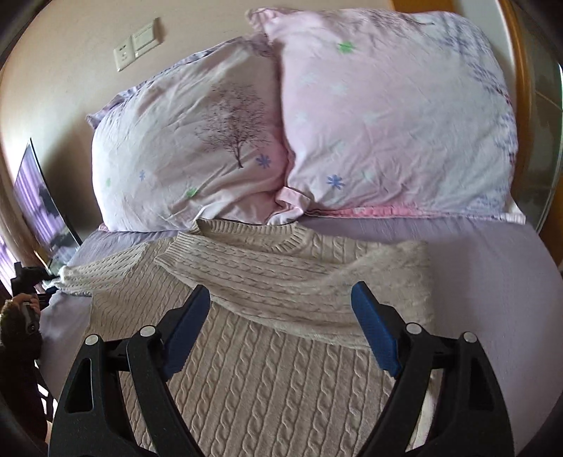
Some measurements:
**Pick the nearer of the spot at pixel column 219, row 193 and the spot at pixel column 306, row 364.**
spot at pixel column 306, row 364

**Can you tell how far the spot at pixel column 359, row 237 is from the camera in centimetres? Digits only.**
30.6

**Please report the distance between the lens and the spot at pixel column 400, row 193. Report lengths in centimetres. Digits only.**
28.6

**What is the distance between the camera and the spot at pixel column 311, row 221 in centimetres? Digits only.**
35.6

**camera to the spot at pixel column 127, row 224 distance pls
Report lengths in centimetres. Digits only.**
42.4

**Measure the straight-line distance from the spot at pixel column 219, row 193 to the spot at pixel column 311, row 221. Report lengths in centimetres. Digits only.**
16.2

